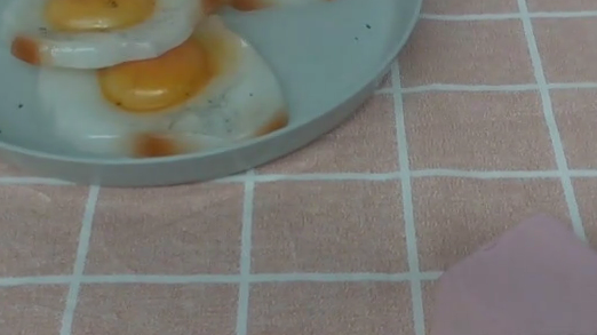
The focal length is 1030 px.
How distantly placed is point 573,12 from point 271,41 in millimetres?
109

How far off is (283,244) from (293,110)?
52 mm

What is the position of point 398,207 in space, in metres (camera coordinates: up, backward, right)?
(-0.012, -0.308, 0.030)

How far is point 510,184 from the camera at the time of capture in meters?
0.313

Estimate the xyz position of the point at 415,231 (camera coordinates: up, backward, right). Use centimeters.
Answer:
(-1.9, -30.1, 3.4)

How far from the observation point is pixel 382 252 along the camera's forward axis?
29.5 cm

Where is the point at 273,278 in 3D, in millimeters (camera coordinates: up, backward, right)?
(-31, -289, -7)

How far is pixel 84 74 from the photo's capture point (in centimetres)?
34.7

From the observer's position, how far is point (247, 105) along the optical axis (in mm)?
328

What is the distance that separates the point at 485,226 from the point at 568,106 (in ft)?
0.199

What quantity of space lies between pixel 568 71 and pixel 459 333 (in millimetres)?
134

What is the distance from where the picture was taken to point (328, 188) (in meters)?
0.314

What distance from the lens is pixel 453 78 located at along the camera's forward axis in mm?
349

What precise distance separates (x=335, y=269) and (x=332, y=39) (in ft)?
0.333

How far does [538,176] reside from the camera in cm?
31.5

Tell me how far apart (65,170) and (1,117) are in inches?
1.52

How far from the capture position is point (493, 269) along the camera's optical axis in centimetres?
24.5

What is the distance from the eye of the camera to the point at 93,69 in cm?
34.7
